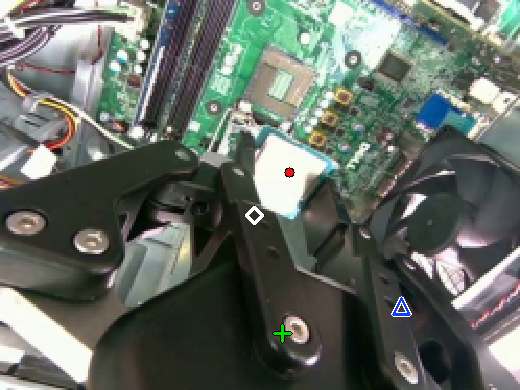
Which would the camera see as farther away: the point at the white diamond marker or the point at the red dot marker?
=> the point at the red dot marker
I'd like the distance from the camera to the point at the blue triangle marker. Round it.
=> 3 in
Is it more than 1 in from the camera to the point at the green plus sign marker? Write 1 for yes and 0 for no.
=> 1
